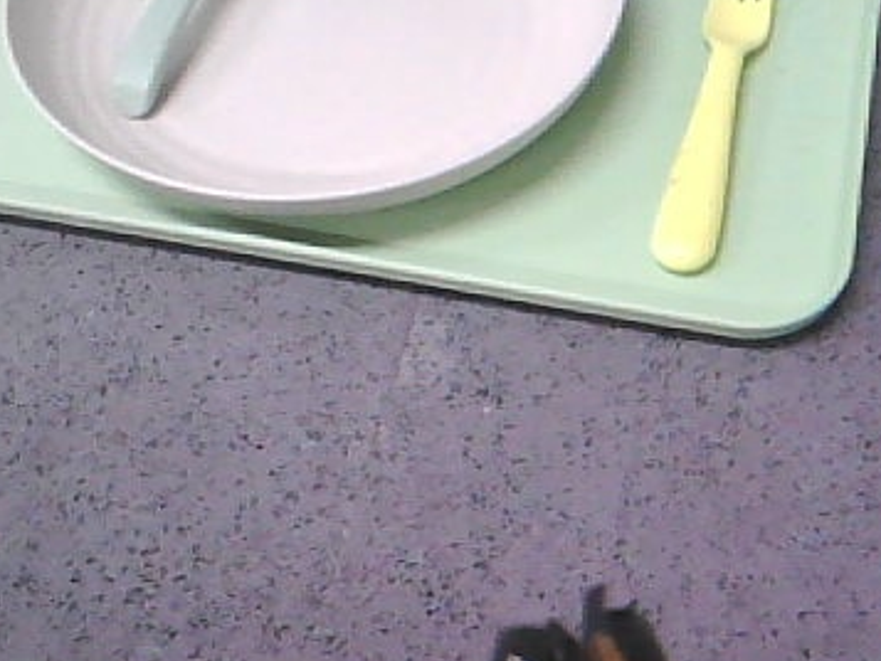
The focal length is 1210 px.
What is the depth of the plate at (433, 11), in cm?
42.9
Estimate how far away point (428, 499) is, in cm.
36.2
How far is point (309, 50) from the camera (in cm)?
45.6
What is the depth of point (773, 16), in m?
0.47
